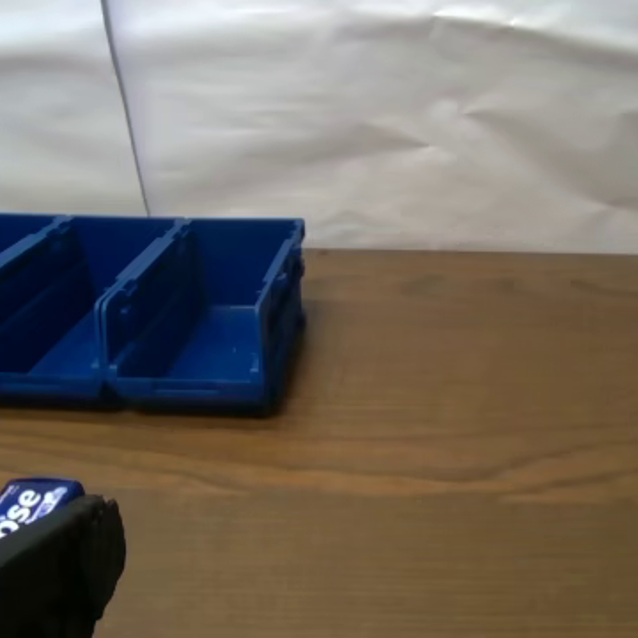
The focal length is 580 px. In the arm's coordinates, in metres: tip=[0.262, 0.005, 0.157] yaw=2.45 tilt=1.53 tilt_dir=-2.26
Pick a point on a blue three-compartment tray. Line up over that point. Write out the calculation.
Blue three-compartment tray: at (135, 309)
Going straight down, the gripper lands: below the picture
Offset right in the picture: about -0.176 m
Offset up in the picture: about 0.255 m
Picture right, in the arm's axes = (cos(yaw), sin(yaw)) = (cos(2.45), sin(2.45)) = (-0.770, 0.638)
Picture up, in the arm's axes = (-sin(yaw), cos(yaw)) = (-0.638, -0.770)
Move = offset right * picture right + offset up * picture up = -0.176 * (-0.770, 0.638) + 0.255 * (-0.638, -0.770) = (-0.027, -0.309) m
New position = tip + move = (0.262, 0.005) + (-0.027, -0.309) = (0.235, -0.304) m
Length of the move = sqrt((-0.027)^2 + (-0.309)^2) = 0.310 m
Lined up already (within 0.02 m)? 0.310 >= 0.02, so no
